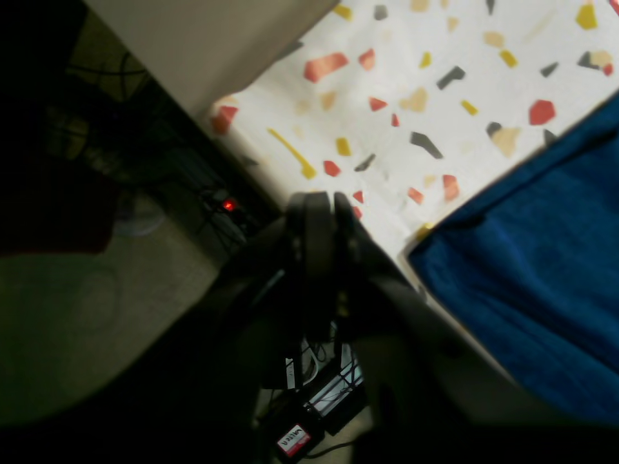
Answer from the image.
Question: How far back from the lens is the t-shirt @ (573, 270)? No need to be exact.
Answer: about 18 centimetres

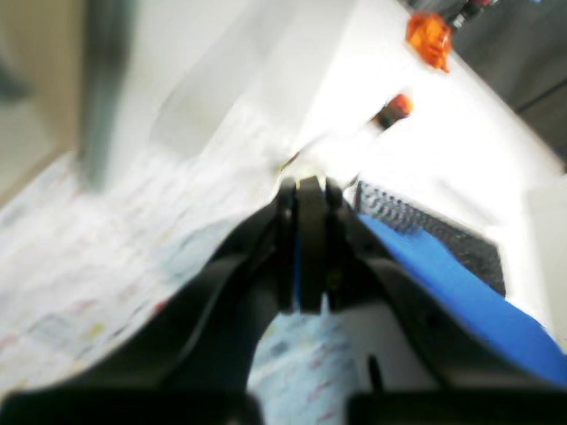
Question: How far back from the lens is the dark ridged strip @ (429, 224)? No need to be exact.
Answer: about 62 centimetres

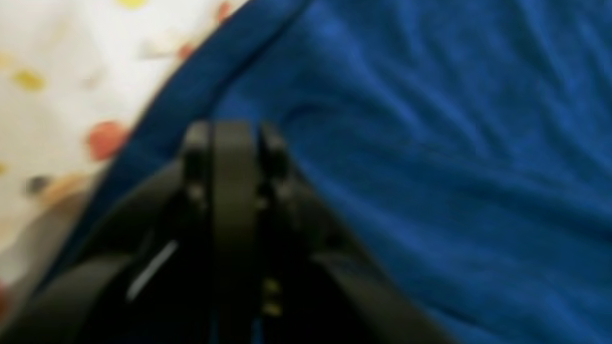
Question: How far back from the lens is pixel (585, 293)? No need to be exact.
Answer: about 20 centimetres

